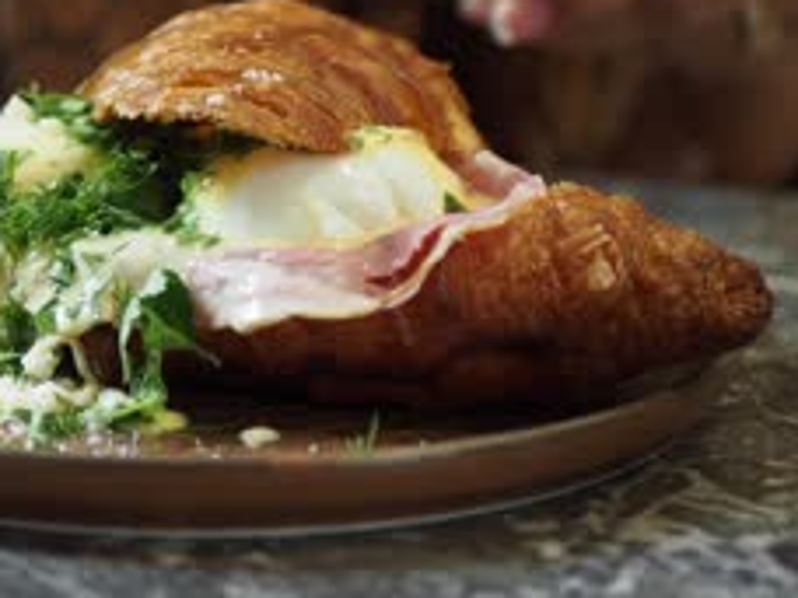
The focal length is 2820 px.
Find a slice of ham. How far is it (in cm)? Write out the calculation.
Position in the image: (348, 271)
Edges: (197, 312), (544, 190)
Apparent span = sqrt((544 - 197)^2 + (312 - 190)^2) = 368 px
Actual span ≈ 6.1 cm
Depth = focal length * actual span / apparent span = 2820 * 6.1 / 368 = 46.7 cm
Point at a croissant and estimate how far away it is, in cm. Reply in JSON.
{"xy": [285, 229], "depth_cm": 48.0}
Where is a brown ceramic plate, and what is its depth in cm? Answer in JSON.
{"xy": [211, 463], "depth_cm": 42.8}
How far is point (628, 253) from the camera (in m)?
0.47
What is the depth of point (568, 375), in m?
0.47
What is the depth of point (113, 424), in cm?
45.6
